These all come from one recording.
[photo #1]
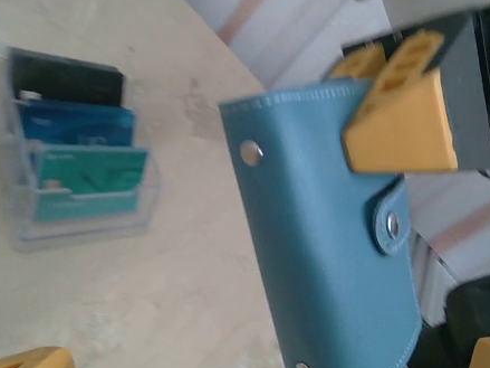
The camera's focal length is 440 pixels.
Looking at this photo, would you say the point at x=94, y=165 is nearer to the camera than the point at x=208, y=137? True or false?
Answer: True
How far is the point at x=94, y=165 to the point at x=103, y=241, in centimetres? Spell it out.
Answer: Six centimetres
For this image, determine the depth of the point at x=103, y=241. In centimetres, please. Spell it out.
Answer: Thirty-four centimetres
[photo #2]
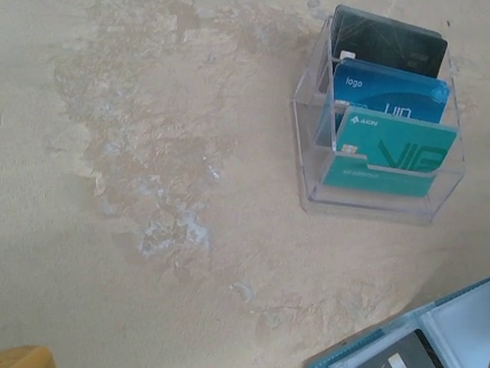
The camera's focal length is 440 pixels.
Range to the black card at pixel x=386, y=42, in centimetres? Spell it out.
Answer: Thirty centimetres
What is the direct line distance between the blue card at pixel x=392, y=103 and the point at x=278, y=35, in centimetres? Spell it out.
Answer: Twelve centimetres
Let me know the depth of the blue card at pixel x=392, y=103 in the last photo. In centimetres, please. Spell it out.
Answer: Thirty centimetres
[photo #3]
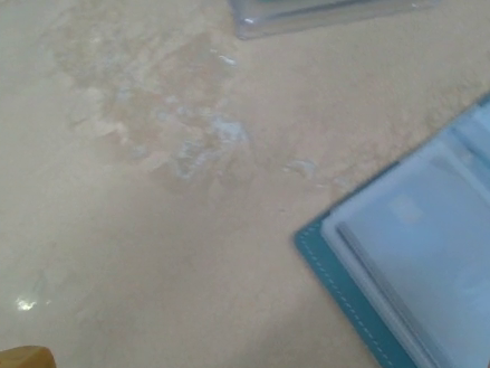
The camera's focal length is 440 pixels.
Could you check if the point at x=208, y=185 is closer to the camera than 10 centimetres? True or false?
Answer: False
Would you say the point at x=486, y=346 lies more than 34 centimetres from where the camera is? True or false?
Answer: False
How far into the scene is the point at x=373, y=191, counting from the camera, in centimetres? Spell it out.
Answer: Eighteen centimetres
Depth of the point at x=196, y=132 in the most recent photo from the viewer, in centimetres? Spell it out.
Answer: Twenty-three centimetres
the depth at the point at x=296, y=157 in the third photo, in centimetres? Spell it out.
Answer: Twenty-one centimetres
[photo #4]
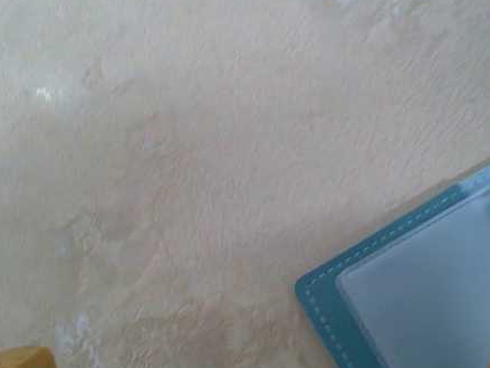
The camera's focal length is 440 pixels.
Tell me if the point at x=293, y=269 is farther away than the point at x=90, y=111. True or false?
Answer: False
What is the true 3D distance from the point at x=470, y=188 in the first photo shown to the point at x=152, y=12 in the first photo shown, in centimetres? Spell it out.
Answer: Fifty-six centimetres
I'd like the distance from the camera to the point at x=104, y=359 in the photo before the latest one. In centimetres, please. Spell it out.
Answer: Twenty centimetres
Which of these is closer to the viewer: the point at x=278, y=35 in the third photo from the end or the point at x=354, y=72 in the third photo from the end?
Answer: The point at x=354, y=72 in the third photo from the end
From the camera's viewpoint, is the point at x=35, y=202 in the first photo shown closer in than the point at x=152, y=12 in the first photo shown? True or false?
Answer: True
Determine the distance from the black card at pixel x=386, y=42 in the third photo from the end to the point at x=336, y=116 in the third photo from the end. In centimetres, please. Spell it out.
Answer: Seven centimetres
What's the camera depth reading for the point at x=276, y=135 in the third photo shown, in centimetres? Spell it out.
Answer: Twenty-two centimetres
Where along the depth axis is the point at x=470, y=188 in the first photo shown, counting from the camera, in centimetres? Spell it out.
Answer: Sixty-nine centimetres
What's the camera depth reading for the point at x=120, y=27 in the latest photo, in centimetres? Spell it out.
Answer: Sixteen centimetres
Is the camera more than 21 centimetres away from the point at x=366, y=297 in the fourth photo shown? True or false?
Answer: False
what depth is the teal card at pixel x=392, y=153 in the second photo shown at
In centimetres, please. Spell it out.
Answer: Twenty-nine centimetres
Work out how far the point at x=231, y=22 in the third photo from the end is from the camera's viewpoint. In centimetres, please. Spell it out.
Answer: Thirty-six centimetres
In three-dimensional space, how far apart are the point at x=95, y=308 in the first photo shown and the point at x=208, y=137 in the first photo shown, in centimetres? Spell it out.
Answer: Twenty-seven centimetres
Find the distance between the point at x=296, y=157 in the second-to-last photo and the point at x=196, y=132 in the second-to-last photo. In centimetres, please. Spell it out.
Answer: Six centimetres
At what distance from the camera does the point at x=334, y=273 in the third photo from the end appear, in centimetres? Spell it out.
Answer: Twenty-seven centimetres
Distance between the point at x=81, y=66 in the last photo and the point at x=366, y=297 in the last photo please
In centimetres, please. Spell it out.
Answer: Thirteen centimetres
